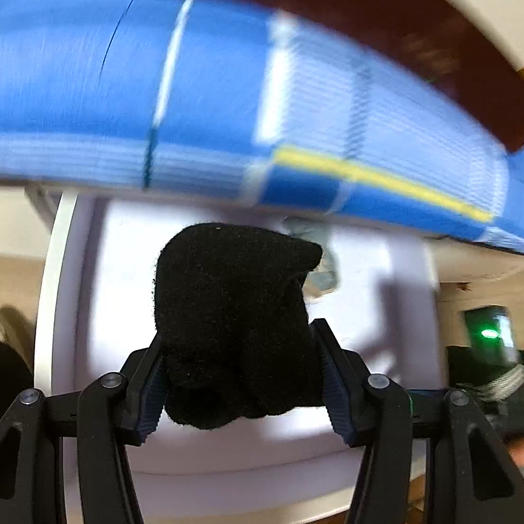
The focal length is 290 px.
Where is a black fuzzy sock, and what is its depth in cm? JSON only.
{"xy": [232, 324], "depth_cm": 8.5}
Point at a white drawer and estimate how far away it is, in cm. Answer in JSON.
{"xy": [61, 295], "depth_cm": 22.3}
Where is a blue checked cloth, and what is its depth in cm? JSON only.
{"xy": [156, 82], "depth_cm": 9.7}
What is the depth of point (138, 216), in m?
0.344
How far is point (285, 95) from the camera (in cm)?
10.8
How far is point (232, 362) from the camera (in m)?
0.087
